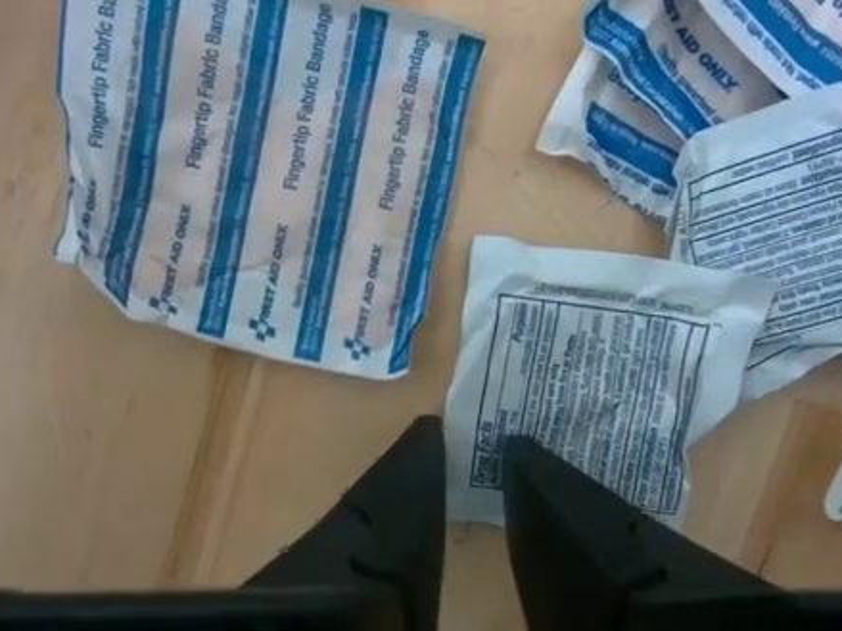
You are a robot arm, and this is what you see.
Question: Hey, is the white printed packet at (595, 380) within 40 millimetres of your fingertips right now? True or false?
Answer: True

